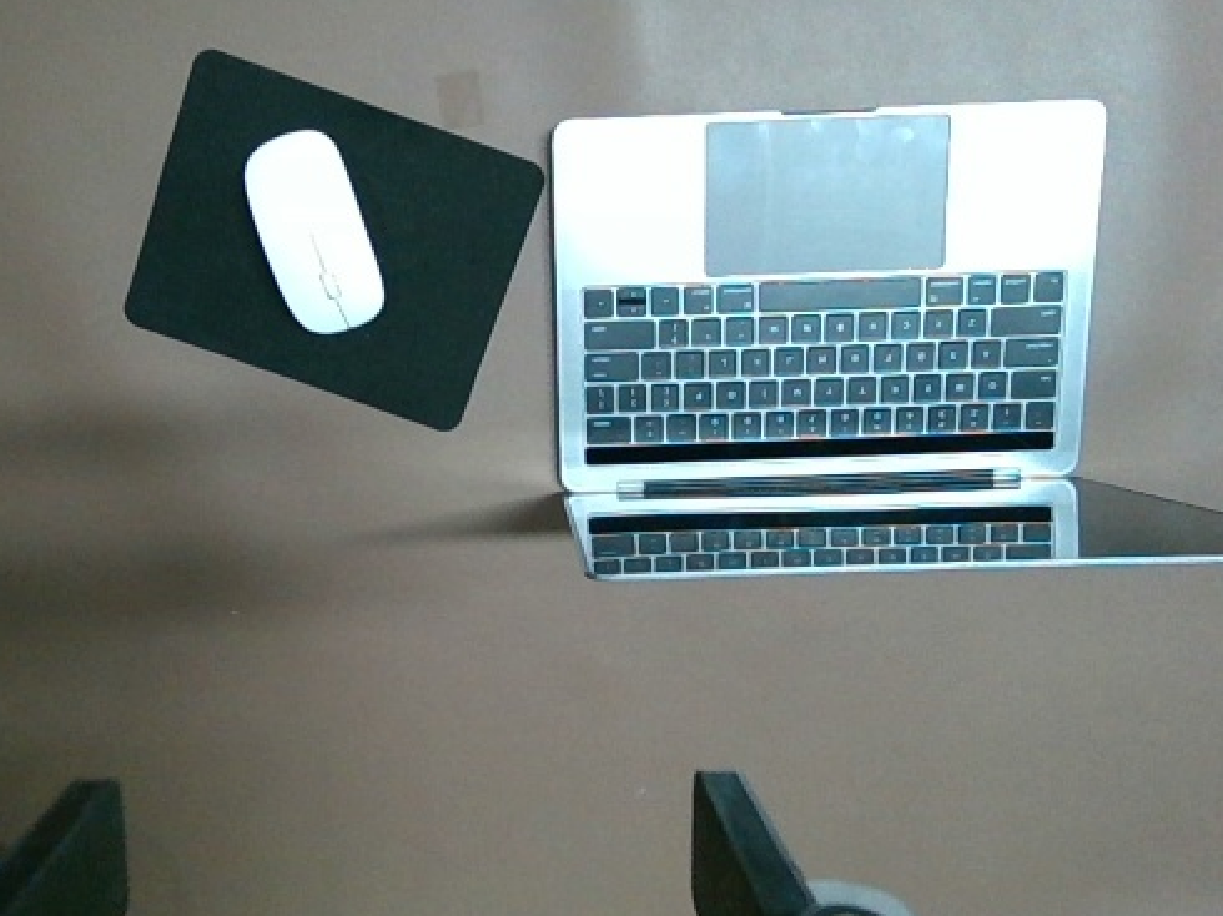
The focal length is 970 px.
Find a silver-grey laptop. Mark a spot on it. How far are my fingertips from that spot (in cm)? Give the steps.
Where the fingertips would meet: pixel (413, 798), depth: about 16.4 cm
Silver-grey laptop: pixel (824, 310), depth: about 54.4 cm
Ahead = object depth - fingertip depth = 54.4 - 16.4 = 38.0 cm
Right of the fingertips: about 20.8 cm
Down from the fingertips: about -13.1 cm
Distance = sqrt(ahead^2 + right^2 + down^2) = sqrt(38.0^2 + 20.8^2 + (-13.1)^2) = 45.3 cm
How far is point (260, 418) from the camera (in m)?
0.57
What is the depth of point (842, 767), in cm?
60.4
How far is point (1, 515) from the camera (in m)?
0.59
